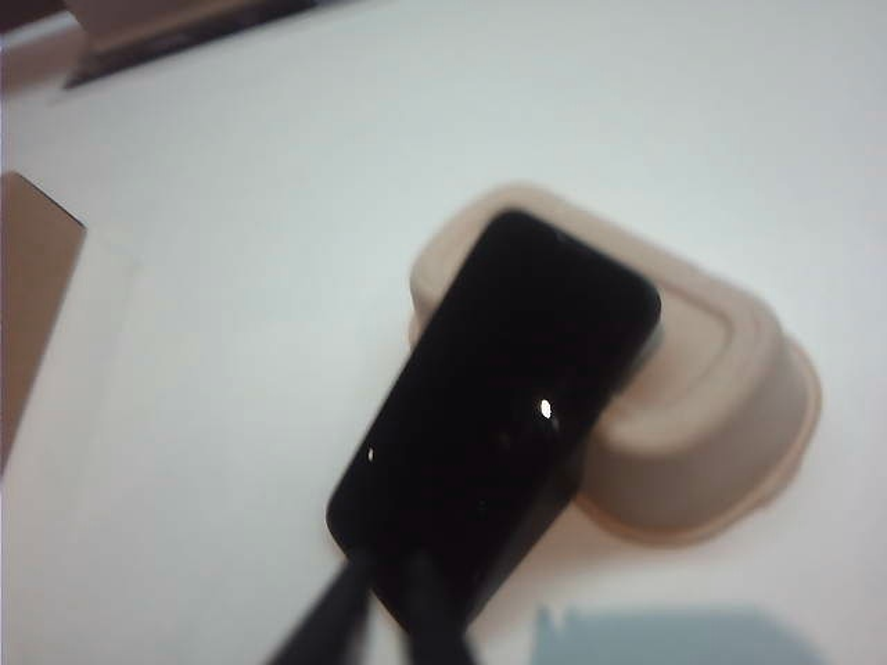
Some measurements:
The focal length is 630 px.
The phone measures 8cm across.
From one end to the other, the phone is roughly 16cm.
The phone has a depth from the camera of 24cm.
